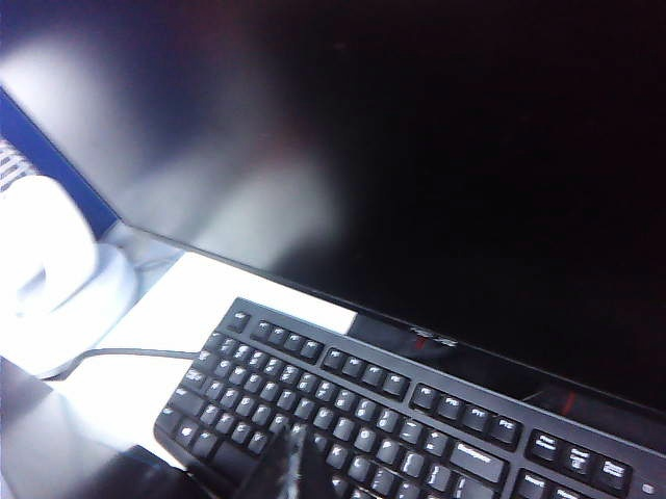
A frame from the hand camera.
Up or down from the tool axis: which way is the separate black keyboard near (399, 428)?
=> Go down.
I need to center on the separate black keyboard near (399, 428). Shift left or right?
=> Right, judging by the image.
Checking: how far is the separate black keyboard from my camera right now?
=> Roughly 13.5 inches.
